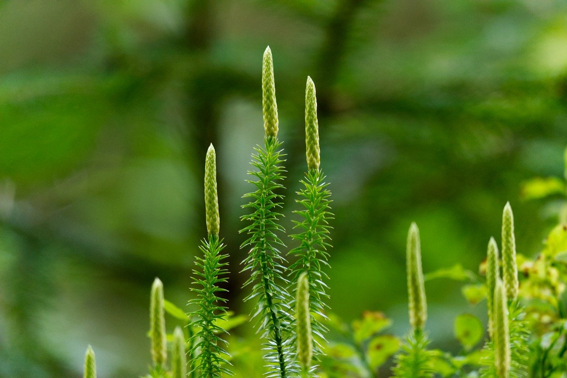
Question: Which is at a greater distance from the camera, the small plant sprout at (314, 222) or the broad blurred leaf at (452, 274)? Answer in a sentence.
Answer: That's the broad blurred leaf.

Question: How far from the camera would you say the curved drooping cone at (415, 280) is? Measure in metres. Tell me briefly.
Answer: Approximately 0.207 m.

Question: What's the distance to the spot at (321, 199) from the camera position? Measure in metres. Tell me briefly.
Answer: Somewhere near 0.218 m.

Question: Estimate the camera's range to the spot at (254, 233). Measure in metres. Tell me briefly.
Answer: Roughly 0.219 m from the viewpoint.

Question: Would you say the spot at (211, 272) sits under 0.42 m away from the camera? (yes/no)
Answer: Yes

